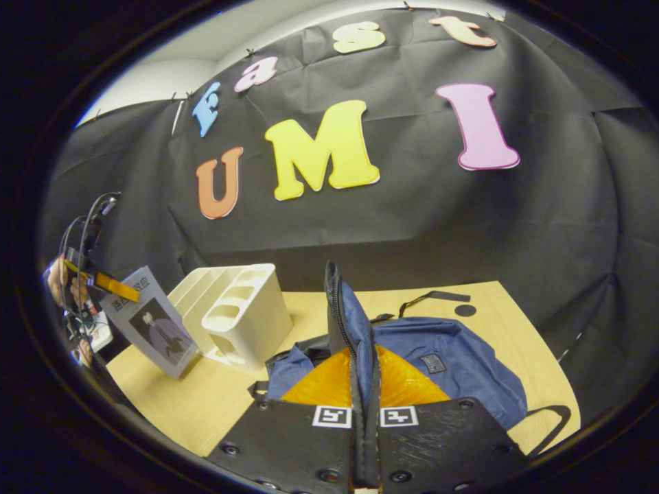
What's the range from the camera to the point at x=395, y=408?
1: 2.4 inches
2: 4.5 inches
1
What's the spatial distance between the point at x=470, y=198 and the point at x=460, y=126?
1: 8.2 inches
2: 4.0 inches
1
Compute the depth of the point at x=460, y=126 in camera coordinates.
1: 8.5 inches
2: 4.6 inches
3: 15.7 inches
3
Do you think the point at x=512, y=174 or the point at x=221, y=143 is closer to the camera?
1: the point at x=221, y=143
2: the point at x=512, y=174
2
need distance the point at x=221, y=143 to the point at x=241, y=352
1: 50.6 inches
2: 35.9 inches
2
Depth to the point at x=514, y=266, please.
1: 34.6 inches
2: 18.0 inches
2
